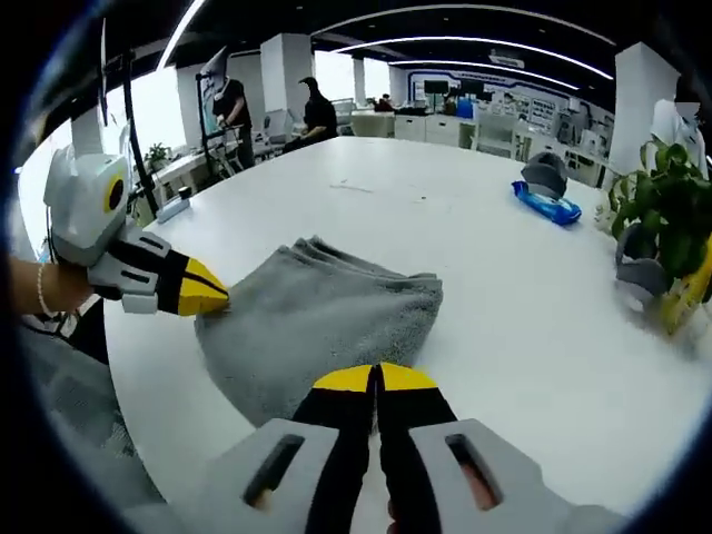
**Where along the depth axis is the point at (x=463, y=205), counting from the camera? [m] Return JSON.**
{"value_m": 0.417}

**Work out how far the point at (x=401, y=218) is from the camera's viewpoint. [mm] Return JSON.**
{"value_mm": 381}

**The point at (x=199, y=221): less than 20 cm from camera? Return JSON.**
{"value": false}

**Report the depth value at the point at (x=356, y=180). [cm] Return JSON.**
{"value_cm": 53.5}

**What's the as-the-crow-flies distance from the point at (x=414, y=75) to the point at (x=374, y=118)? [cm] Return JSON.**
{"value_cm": 444.9}

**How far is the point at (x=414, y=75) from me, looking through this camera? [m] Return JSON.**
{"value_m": 5.251}

